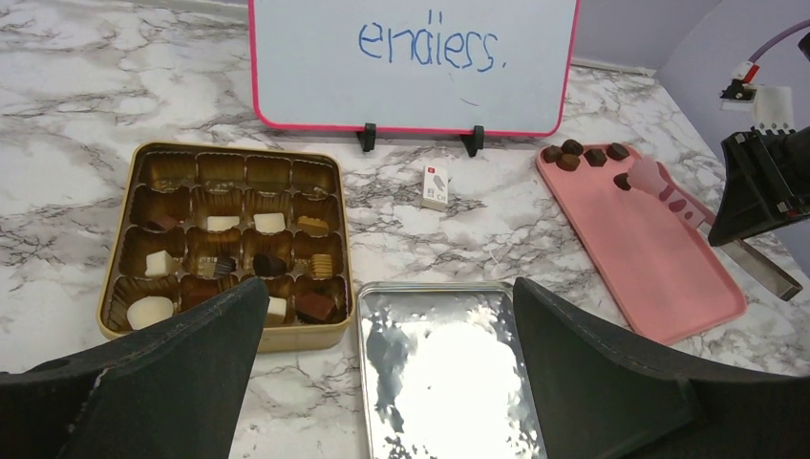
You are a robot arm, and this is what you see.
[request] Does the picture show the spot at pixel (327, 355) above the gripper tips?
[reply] no
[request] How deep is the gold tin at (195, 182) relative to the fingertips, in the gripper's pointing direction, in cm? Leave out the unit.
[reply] 20.7
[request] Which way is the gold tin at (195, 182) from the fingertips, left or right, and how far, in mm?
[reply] left: 192
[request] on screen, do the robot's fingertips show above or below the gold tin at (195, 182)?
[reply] below
